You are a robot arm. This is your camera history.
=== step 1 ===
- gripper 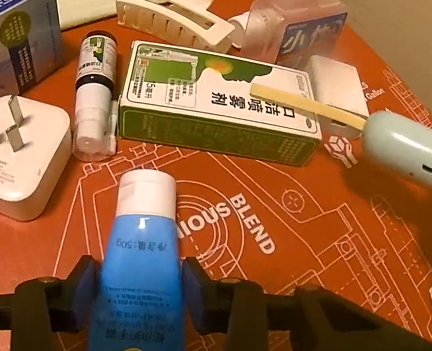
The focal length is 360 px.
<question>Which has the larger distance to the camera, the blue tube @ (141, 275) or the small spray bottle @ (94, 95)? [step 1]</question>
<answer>the small spray bottle</answer>
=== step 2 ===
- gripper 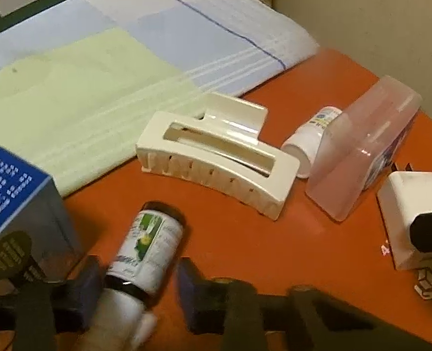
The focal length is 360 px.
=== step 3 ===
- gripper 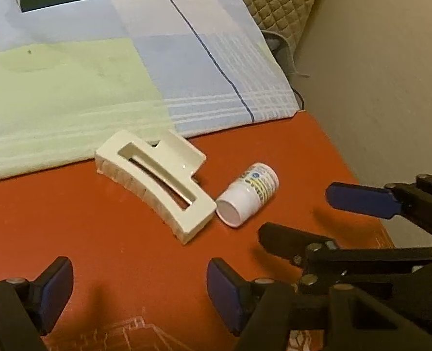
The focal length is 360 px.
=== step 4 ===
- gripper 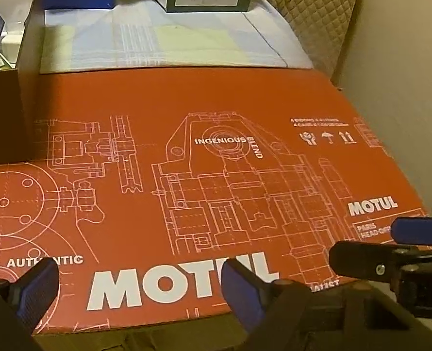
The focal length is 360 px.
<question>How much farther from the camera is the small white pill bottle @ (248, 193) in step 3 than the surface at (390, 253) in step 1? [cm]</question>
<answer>3.8 cm</answer>
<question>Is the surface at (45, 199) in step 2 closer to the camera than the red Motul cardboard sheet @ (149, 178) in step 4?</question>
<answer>yep</answer>
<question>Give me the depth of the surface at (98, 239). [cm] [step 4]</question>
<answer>31.5 cm</answer>
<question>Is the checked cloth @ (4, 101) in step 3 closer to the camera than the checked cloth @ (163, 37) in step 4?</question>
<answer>yep</answer>
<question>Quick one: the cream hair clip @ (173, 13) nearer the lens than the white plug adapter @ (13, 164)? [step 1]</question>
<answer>nope</answer>
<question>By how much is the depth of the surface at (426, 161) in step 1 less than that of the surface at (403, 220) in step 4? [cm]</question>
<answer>6.1 cm</answer>
